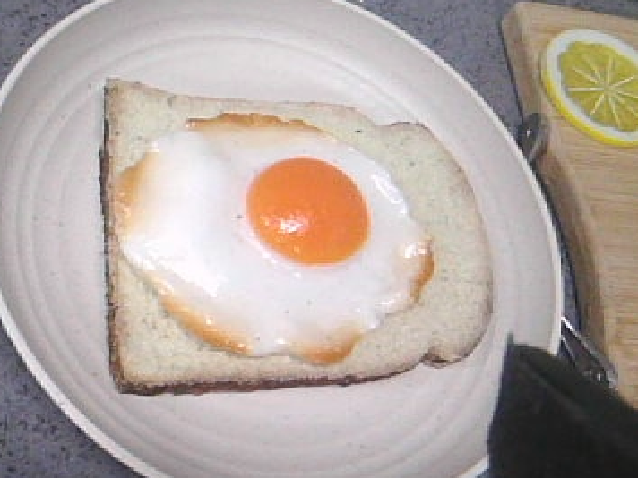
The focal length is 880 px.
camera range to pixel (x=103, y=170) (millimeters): 278
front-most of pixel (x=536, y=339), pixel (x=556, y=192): pixel (x=536, y=339)
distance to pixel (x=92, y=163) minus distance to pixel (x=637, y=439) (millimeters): 205
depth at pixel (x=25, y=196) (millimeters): 271
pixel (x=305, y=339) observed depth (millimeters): 272
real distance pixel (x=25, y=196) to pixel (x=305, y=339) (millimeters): 99
